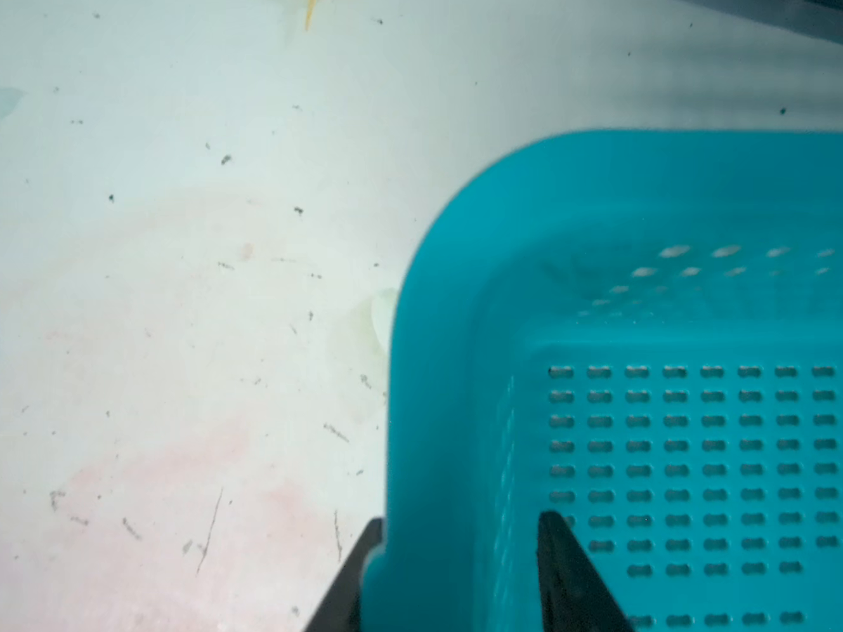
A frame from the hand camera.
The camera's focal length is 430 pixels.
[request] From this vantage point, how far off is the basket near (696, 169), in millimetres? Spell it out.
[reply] Seventy-three millimetres
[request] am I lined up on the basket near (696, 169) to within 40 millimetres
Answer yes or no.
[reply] No
